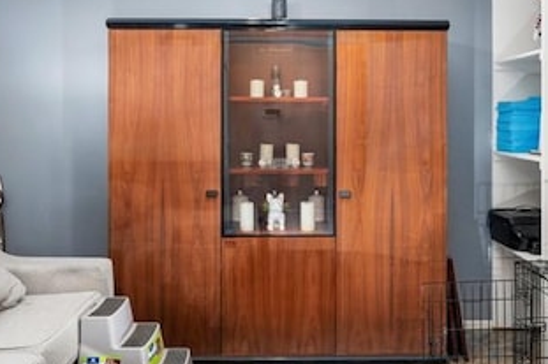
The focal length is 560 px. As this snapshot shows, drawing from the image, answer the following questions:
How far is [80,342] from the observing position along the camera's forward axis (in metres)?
2.45

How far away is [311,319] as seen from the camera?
3095 mm

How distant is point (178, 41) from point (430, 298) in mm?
1938

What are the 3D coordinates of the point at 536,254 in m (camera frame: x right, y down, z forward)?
(1.40, 0.38, 3.00)

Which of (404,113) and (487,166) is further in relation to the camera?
(487,166)

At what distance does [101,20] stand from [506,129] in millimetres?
2580

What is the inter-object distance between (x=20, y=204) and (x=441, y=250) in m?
2.58

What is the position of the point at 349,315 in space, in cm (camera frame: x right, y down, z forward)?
(41, 71, 309)

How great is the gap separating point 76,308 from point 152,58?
1318 mm

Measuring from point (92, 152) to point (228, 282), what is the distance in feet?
4.14

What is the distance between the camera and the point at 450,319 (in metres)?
3.32

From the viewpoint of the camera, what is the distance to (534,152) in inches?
124

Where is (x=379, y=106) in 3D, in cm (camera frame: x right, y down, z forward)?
(57, -41, 300)

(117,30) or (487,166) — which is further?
(487,166)

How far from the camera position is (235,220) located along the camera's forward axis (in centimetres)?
316

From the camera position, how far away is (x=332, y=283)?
10.1ft

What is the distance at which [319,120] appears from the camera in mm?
3115

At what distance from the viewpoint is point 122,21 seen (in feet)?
9.80

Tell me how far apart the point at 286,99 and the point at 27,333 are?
171 centimetres

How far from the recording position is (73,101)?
3572mm
